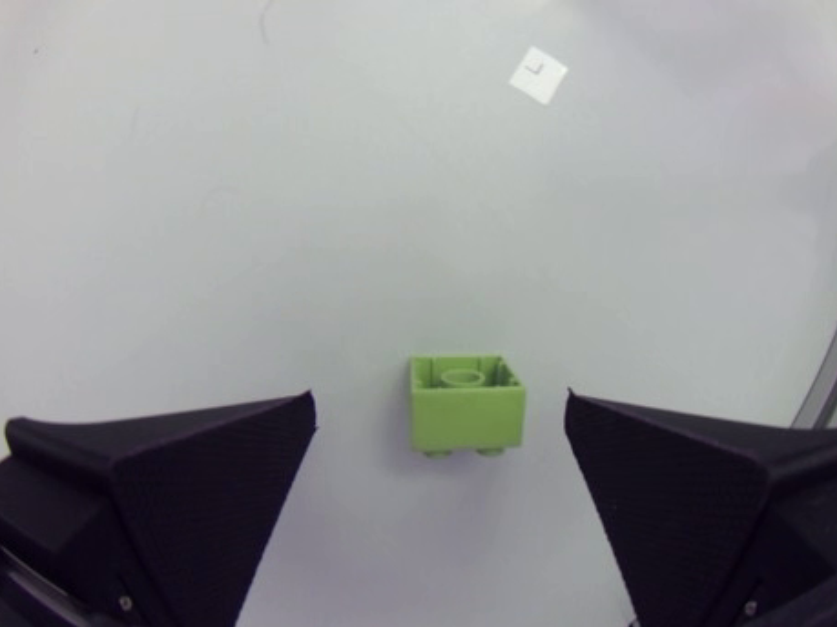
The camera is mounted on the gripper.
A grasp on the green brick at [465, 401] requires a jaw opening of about 1.2 inches.
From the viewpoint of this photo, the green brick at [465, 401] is 4.3 inches away.
